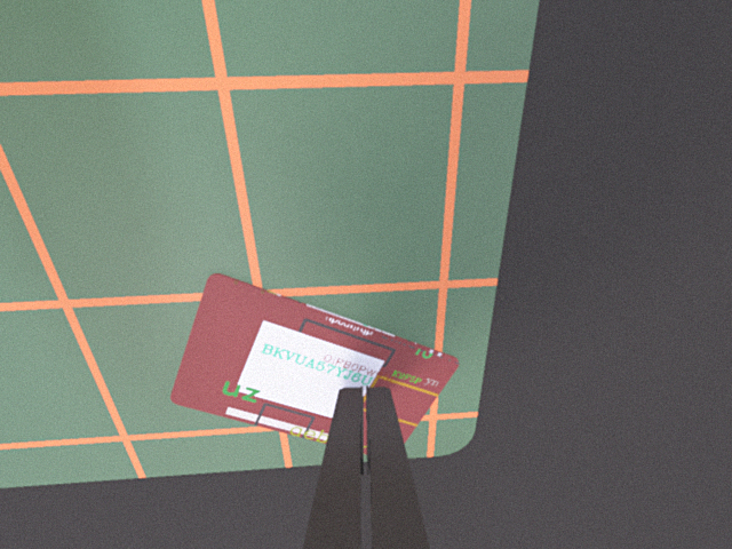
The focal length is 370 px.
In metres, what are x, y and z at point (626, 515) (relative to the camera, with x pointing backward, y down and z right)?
(-0.175, 0.115, 0.124)

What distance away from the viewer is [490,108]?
0.092 m

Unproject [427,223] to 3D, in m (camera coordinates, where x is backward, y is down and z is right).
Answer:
(-0.104, -0.014, 0.017)

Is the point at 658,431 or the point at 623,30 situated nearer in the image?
the point at 623,30

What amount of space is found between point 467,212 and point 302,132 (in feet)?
0.161

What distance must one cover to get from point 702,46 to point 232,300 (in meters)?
0.139

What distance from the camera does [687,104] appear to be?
95mm

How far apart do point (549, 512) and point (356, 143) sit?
0.608 feet

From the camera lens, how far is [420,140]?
9.4 cm

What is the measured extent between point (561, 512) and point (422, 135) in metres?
0.182

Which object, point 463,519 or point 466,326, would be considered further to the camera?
point 463,519

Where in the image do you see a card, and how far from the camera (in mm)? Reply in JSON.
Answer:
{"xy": [296, 363], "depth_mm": 122}

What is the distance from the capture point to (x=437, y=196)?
0.101 metres

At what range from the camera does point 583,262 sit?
0.373 ft

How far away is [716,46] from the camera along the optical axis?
0.090 metres

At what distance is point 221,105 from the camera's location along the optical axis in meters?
0.088

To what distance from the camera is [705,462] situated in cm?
16.1

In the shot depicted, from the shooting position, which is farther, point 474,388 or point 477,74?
point 474,388
